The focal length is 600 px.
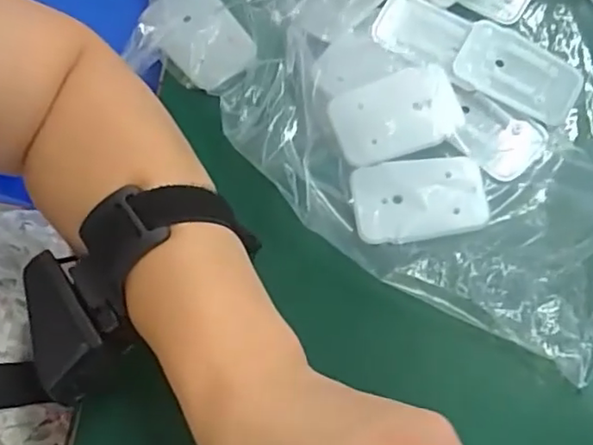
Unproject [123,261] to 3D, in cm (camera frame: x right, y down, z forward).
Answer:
(-7.1, 1.6, 25.5)

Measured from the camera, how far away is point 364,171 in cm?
31.7

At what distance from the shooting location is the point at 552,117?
0.323 m

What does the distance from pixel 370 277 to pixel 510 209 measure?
0.272 ft

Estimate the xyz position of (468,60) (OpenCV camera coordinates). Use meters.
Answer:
(0.096, -0.091, 0.330)

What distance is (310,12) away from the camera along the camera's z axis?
347mm

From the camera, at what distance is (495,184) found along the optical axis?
1.033 ft

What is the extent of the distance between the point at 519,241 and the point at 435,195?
0.048 m

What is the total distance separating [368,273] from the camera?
0.971 ft

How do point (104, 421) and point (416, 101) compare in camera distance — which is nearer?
point (104, 421)

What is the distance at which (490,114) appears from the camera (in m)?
0.324

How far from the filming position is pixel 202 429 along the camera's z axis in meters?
0.218

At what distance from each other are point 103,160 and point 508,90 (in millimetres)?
214

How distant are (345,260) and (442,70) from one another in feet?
0.399

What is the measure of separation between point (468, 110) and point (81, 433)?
0.251 meters

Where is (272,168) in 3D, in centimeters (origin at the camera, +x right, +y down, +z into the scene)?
(-1.2, -2.8, 31.0)

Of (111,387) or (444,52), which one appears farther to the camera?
(444,52)

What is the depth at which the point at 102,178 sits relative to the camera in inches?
10.45

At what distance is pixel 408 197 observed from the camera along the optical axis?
1.013 feet

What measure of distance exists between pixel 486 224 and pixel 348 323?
0.090 m
